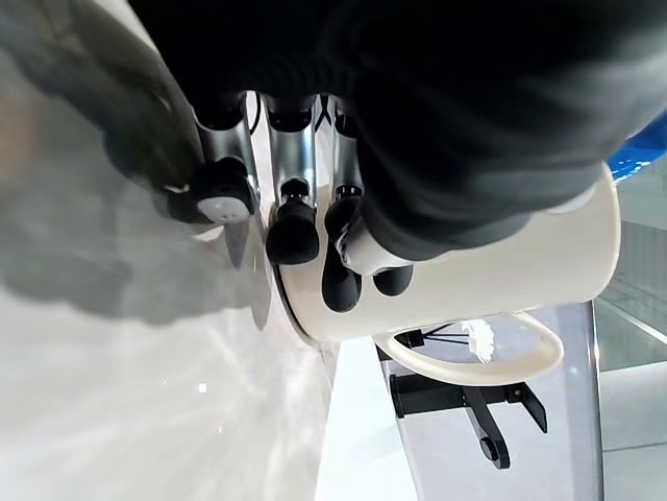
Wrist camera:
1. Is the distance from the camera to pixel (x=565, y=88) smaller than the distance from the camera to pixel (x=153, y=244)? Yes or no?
yes
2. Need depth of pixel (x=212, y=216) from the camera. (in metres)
0.114 m
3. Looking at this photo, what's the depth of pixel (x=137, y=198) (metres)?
0.098 m
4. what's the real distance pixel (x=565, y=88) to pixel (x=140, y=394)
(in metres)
0.114 m
